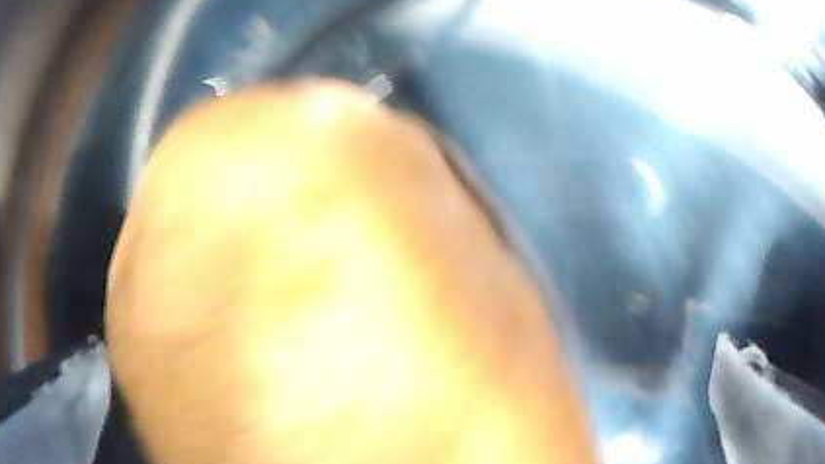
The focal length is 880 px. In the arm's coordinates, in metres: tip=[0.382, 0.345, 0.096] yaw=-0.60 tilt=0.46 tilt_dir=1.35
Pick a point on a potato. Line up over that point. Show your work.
Potato: at (346, 375)
Spot straight below the gripper: (428, 363)
Error right in the picture ≈ -0.003 m
Error up in the picture ≈ 0.003 m
Picture right, in the arm's axes = (cos(yaw), sin(yaw)) = (cos(-0.60), sin(-0.60)) = (0.825, -0.565)
Picture up, in the arm's axes = (-sin(yaw), cos(yaw)) = (0.565, 0.825)
Move = error right * picture right + error up * picture up = -0.003 * (0.825, -0.565) + 0.003 * (0.565, 0.825) = (-0.001, 0.004) m
Target = tip + move = (0.382, 0.345) + (-0.001, 0.004) = (0.381, 0.349) m
Length of the move = sqrt((-0.001)^2 + 0.004^2) = 0.004 m
Lined up before the move (within 0.02 m)? 0.004 < 0.02, so yes
